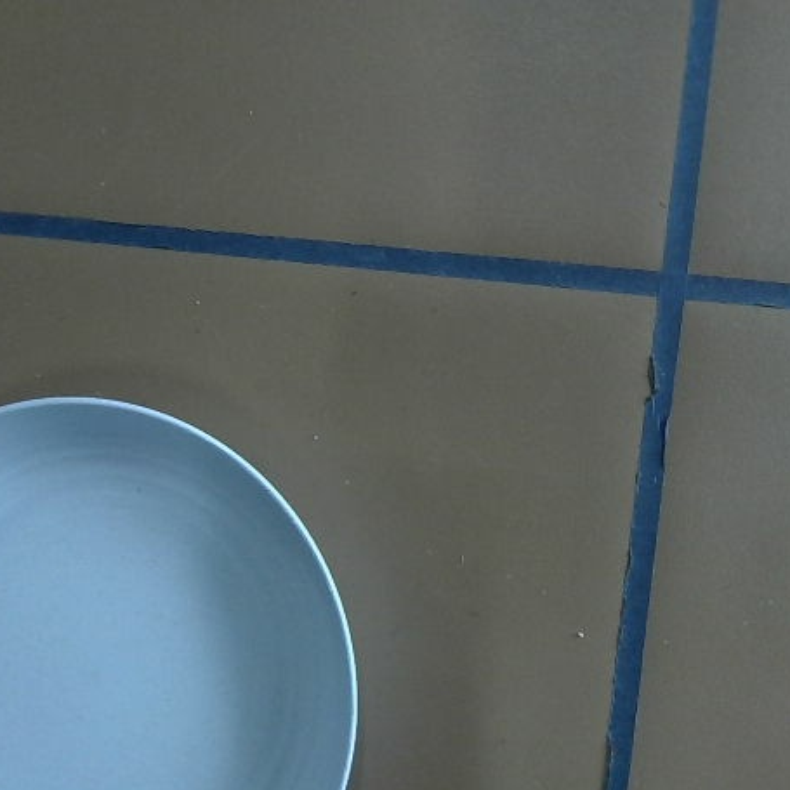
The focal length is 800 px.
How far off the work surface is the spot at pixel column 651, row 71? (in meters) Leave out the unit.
0.000
